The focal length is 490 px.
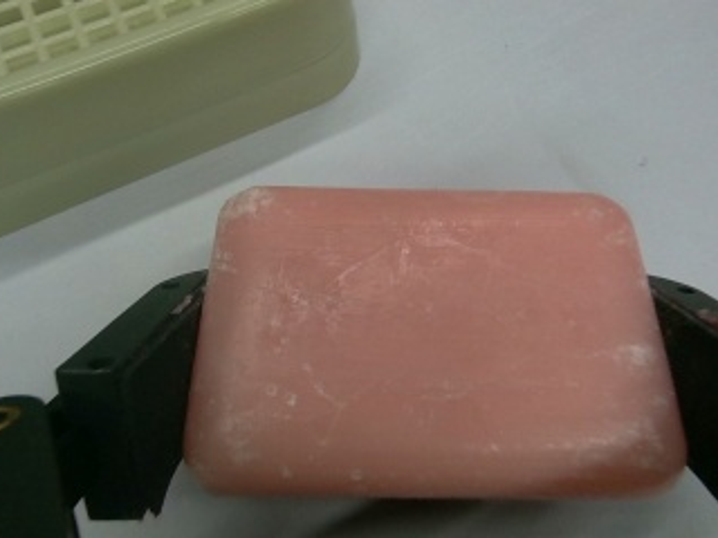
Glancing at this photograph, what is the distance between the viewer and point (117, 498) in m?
0.07

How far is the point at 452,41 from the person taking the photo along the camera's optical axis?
0.455ft

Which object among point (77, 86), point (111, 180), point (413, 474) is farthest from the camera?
point (111, 180)

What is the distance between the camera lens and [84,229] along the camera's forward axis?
0.385 feet

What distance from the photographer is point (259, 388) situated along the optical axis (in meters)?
0.07

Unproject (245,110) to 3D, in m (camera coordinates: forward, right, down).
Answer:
(0.120, -0.028, -0.039)

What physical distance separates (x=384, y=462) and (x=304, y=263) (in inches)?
1.26

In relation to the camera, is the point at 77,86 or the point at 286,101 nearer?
the point at 77,86

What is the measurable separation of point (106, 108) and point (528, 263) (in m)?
0.09

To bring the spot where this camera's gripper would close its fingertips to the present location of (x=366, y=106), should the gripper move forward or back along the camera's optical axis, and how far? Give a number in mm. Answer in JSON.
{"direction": "forward", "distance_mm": 18}

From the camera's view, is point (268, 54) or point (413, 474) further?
point (268, 54)

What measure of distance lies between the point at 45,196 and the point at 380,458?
3.90 inches

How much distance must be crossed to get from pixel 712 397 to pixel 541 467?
0.091ft

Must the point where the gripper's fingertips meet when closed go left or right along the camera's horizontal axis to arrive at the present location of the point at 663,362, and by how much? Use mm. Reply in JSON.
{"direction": "right", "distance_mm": 34}

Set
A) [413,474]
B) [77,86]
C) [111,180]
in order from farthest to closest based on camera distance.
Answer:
[111,180]
[77,86]
[413,474]

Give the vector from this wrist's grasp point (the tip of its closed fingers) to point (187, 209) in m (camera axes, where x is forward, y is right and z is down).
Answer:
(0.007, -0.055, -0.021)

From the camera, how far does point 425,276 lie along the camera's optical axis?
0.250 feet

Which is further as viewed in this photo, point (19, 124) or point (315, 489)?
point (19, 124)

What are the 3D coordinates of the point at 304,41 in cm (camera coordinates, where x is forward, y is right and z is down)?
(11.2, -1.3, -5.3)

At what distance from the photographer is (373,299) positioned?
2.94 inches

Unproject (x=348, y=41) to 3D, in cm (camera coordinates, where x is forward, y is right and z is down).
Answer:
(12.3, -0.3, -5.8)

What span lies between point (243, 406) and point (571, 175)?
0.317 feet

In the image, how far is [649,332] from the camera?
2.91 inches

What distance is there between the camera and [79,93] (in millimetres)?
98

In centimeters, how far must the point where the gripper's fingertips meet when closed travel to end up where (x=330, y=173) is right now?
3.8

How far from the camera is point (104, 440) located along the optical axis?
6.4 centimetres

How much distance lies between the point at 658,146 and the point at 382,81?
0.244 feet
